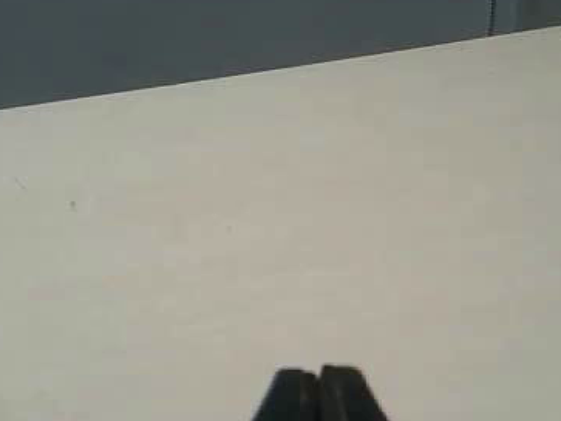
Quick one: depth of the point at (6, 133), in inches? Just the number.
23.8
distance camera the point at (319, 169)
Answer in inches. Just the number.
20.5
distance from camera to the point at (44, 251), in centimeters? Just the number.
47.0
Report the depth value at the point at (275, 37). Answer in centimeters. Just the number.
84.8
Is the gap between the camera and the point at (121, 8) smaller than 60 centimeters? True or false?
false
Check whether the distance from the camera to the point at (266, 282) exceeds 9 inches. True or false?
true
